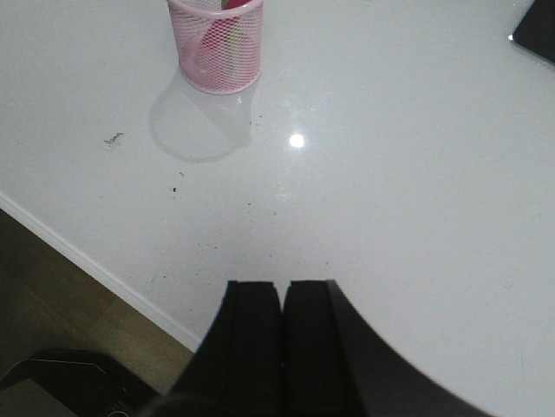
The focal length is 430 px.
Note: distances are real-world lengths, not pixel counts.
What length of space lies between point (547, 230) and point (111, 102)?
0.409m

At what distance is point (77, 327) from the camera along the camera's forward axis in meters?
1.025

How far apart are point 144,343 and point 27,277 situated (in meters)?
0.340

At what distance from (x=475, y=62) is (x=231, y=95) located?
10.18 inches

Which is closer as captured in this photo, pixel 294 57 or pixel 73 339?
pixel 294 57

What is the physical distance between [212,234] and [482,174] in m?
0.252

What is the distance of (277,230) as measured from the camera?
14.18 inches

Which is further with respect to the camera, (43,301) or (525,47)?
(43,301)

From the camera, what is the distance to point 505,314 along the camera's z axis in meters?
0.342

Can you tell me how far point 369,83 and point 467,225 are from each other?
0.167m

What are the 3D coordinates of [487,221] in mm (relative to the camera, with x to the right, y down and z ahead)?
(186, 20, 375)

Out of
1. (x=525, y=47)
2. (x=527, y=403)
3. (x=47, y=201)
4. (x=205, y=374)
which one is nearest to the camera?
(x=205, y=374)

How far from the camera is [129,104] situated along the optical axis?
0.403 metres

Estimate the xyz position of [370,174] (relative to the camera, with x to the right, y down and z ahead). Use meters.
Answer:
(0.087, -0.022, 0.388)

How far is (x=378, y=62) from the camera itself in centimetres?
44.3

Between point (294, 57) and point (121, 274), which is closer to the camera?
point (121, 274)

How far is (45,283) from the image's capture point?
106.1 centimetres

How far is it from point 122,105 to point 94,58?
2.52 inches

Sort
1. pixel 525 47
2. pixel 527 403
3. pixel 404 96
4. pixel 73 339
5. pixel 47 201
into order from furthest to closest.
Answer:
pixel 73 339 → pixel 525 47 → pixel 404 96 → pixel 47 201 → pixel 527 403

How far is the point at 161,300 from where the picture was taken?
331mm

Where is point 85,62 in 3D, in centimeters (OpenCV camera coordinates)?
(-18.4, -13.3, 42.0)

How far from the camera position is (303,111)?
412 mm

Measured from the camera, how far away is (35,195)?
36.0 centimetres
